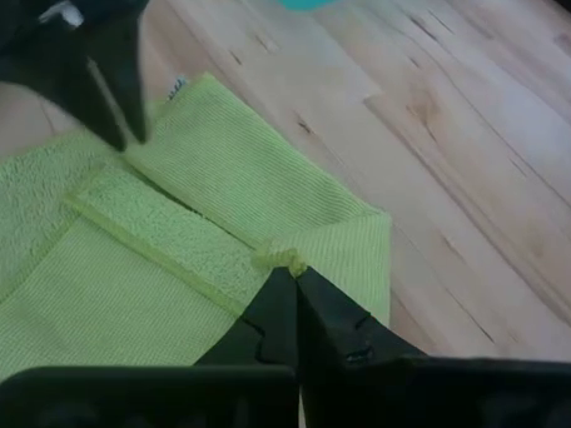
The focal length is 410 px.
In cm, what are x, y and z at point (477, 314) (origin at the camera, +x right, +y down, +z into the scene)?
(11.0, 5.8, 24.4)

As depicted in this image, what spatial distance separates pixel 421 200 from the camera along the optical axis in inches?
10.73

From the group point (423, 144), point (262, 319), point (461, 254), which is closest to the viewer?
point (262, 319)

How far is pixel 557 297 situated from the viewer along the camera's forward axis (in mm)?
259

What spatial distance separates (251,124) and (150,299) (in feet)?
0.44

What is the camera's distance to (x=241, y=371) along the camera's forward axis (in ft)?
0.12

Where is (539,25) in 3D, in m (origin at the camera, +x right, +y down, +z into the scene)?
(0.223, -0.167, 0.379)

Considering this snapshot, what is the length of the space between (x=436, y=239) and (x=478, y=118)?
0.11m

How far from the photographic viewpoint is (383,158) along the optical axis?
11.14 inches

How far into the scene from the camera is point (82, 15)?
161 mm

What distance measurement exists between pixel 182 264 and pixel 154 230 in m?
0.03

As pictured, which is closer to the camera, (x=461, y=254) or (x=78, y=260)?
(x=78, y=260)

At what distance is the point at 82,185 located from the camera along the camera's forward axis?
234mm

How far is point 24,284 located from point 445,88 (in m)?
0.32

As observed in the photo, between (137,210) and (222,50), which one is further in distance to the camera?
(222,50)

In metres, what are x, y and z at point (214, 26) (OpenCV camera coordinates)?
(-0.055, -0.146, 0.312)

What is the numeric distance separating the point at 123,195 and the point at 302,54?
0.575 ft

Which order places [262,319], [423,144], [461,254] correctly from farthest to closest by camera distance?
[423,144] > [461,254] > [262,319]

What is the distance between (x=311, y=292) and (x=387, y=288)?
0.16 meters

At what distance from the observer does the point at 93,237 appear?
0.727 feet

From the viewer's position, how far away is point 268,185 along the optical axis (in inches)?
10.12

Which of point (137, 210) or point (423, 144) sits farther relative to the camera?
point (423, 144)

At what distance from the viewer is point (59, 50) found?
0.548 feet
